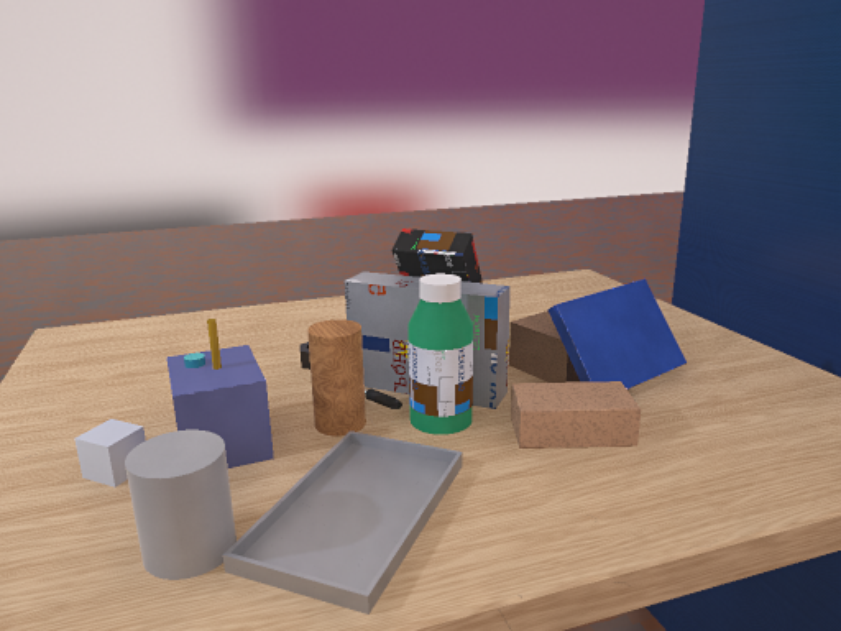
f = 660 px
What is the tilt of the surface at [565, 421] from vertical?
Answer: 0 degrees
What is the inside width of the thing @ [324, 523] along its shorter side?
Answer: 8cm
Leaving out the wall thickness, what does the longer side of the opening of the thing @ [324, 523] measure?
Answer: 14cm
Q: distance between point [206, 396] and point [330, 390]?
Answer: 9cm
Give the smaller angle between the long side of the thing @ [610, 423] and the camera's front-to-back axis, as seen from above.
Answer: 90 degrees
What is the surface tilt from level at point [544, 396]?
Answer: 0 degrees
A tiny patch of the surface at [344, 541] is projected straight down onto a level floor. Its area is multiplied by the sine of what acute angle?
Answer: 90 degrees
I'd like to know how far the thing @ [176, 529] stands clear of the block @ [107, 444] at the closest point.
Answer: 7cm
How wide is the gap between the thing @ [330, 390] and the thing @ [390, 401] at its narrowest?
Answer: 2cm
